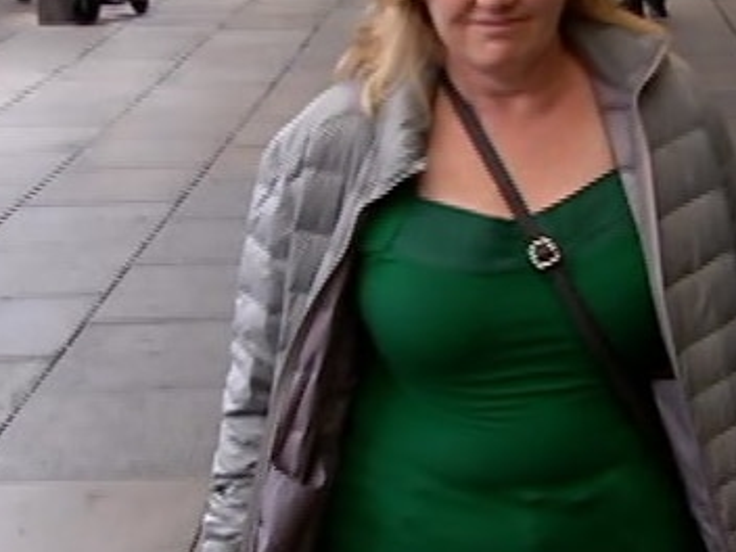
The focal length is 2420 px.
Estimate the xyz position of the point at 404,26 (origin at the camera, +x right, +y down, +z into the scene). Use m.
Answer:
(0.04, -0.30, 2.89)

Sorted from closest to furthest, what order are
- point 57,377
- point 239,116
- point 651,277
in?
point 651,277, point 57,377, point 239,116

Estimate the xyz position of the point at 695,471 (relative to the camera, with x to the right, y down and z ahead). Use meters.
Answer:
(0.38, 0.23, 2.79)

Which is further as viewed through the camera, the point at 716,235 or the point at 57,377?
the point at 57,377

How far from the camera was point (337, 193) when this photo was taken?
283 cm

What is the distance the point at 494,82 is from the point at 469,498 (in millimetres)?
489

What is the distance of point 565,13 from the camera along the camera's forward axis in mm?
2943

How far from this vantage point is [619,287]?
2751mm

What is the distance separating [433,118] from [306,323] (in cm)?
29

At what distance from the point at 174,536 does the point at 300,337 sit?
290 cm

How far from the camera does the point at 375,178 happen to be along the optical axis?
110 inches

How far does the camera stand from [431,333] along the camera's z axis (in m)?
2.75

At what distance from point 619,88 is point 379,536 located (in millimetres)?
601

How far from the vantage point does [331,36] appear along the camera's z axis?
15169mm

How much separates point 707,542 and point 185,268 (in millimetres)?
5709

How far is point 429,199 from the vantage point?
111 inches

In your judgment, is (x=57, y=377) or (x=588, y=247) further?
(x=57, y=377)

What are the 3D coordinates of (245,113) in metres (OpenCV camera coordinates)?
(-0.61, -0.80, 12.05)

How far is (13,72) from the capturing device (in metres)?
13.6

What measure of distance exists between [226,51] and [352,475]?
11694mm

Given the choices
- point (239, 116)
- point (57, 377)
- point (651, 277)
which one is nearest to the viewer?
point (651, 277)

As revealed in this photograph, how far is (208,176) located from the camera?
1025 centimetres

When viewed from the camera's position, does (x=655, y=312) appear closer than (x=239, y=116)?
Yes
